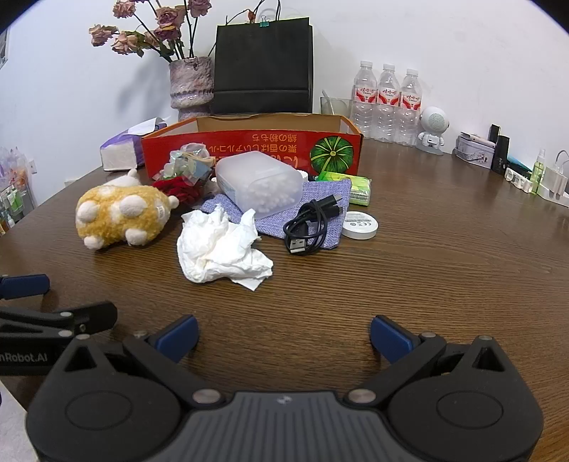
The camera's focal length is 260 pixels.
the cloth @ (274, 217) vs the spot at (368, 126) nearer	the cloth @ (274, 217)
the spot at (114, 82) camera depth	68.8 centimeters
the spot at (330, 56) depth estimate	57.4 centimeters
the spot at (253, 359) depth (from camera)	14.2 centimeters
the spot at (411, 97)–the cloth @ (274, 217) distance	59.0 centimeters
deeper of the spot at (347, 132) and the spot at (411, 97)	the spot at (411, 97)
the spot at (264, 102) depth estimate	59.2 centimeters
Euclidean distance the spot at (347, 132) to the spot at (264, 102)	28.1 centimeters
